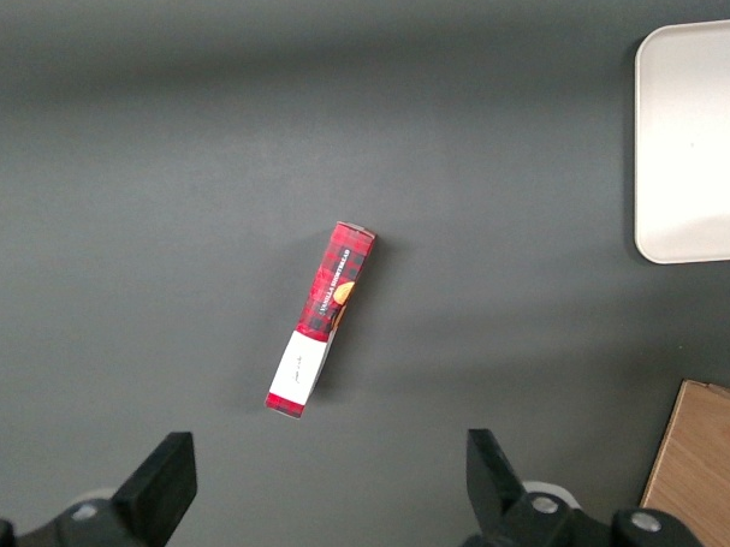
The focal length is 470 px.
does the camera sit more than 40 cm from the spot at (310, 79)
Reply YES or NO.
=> YES.
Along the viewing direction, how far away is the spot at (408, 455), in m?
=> Depth: 0.586 m.
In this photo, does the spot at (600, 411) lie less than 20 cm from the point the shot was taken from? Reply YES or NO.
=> NO.
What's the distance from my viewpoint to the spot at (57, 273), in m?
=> 0.571 m or so.
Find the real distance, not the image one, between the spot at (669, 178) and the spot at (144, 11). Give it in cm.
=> roughly 63.6 cm
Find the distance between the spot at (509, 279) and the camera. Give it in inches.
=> The camera is 22.0 in from the spot at (509, 279).
